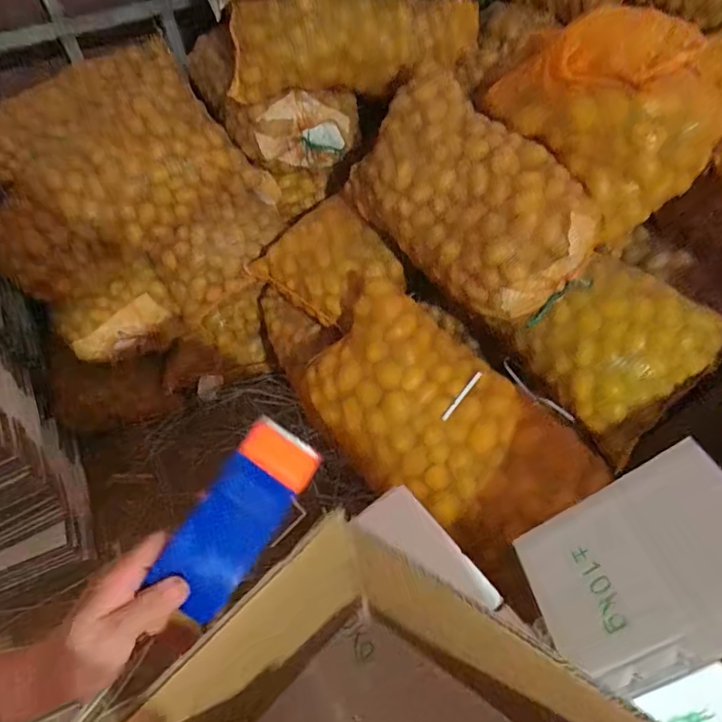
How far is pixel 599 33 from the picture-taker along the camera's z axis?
90.4cm

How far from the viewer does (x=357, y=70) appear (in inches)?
52.52

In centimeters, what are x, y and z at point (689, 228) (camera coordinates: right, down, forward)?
(71.1, -28.7, 105.5)

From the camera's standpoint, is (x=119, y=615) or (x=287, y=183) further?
(x=287, y=183)

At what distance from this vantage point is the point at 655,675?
20.60 inches

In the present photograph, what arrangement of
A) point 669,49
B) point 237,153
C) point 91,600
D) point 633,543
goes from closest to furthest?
point 91,600 → point 633,543 → point 669,49 → point 237,153

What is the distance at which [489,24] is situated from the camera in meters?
1.434

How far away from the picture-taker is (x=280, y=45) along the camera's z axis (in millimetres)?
1228

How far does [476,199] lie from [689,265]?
1.746ft

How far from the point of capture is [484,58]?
1.185 m

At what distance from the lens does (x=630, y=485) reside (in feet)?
2.202

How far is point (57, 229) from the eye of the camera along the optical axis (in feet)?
4.291

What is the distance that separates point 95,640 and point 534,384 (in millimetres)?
1045

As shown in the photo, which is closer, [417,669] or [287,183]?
[417,669]

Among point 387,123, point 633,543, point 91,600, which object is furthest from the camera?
point 387,123

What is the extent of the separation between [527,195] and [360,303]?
1.271 ft

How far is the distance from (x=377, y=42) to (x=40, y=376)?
4.406 feet

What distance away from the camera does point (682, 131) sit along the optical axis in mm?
883

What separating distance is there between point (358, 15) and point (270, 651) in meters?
1.294

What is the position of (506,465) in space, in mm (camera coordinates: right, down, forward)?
(264, 189, 888)

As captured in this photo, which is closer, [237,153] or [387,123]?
[387,123]

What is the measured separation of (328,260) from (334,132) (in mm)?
321

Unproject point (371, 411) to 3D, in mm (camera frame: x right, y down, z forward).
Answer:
(23, 106, 1032)
